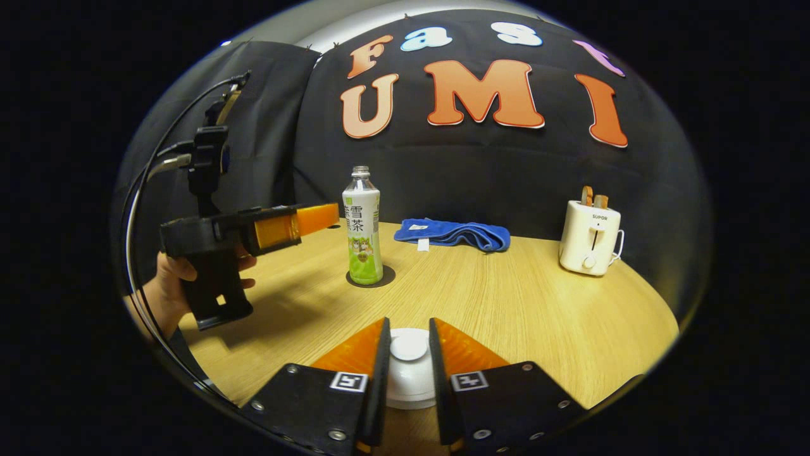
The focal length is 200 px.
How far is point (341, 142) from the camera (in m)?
0.714
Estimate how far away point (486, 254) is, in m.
0.467
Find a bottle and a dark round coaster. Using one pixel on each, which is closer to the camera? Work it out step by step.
Bottle: at (361, 195), depth ≈ 28.1 cm
Dark round coaster: at (389, 274), depth ≈ 37.9 cm
Comparison: 28.1 < 37.9
Answer: bottle
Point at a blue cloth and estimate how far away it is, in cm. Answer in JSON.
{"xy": [485, 236], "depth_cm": 48.3}
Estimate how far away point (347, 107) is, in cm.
63.5
